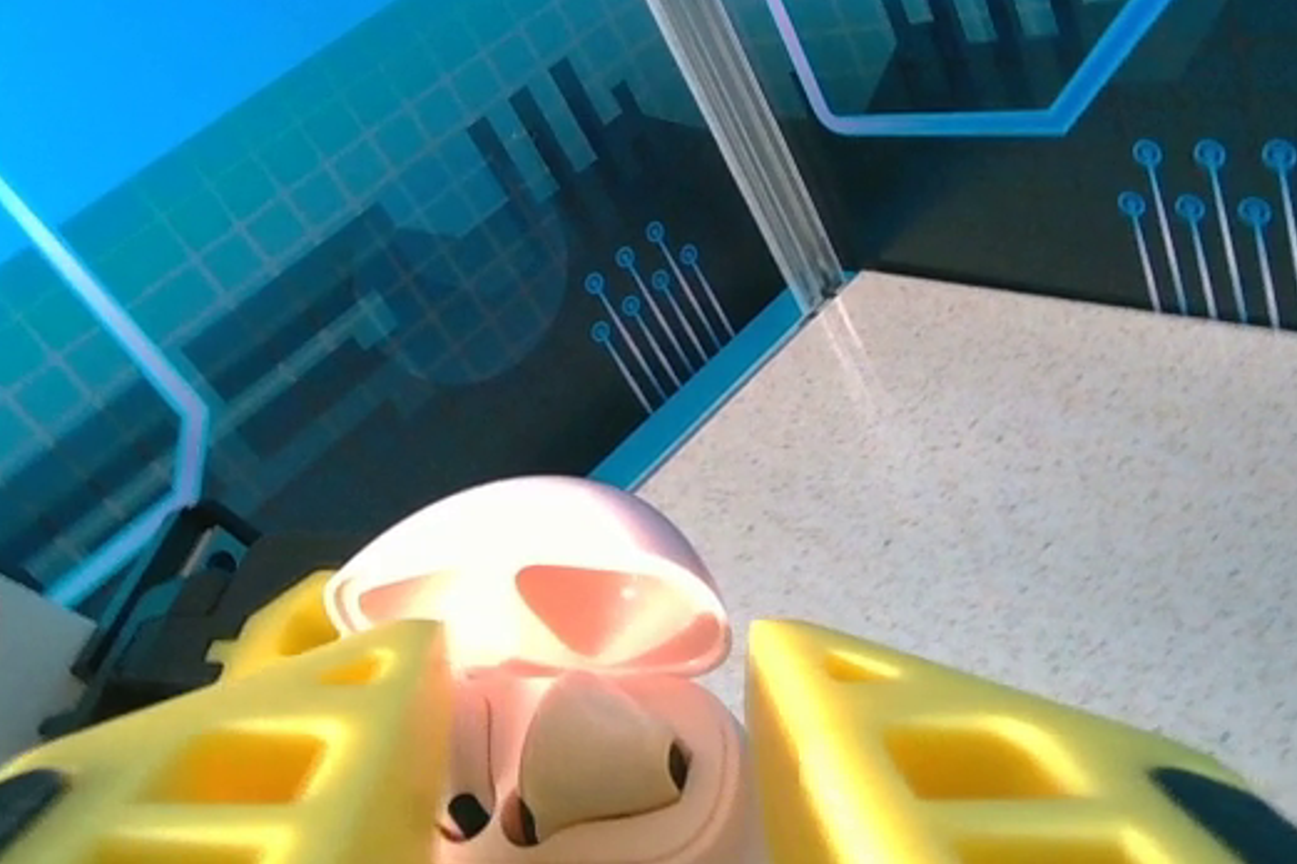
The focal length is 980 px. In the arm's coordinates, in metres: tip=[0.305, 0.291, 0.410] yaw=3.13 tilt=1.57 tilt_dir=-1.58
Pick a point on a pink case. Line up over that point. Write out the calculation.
Pink case: at (548, 576)
Where the gripper would land: (635, 721)
Gap right in the image ≈ -0.005 m
Gap up in the image ≈ 0.014 m
Image right, in the arm's axes = (cos(yaw), sin(yaw)) = (cos(3.13), sin(3.13)) = (-1.000, 0.012)
Image up, in the arm's axes = (-sin(yaw), cos(yaw)) = (-0.012, -1.000)
Move = gap right · image right + gap up · image up = -0.005 · (-1.000, 0.012) + 0.014 · (-0.012, -1.000) = (0.005, -0.014) m
Target = tip + move = (0.305, 0.291) + (0.005, -0.014) = (0.310, 0.277) m
Distance to move = √(0.005² + (-0.014)²) = 0.015 m
Lined up before the move (within 0.02 m)? 0.015 < 0.02, so yes
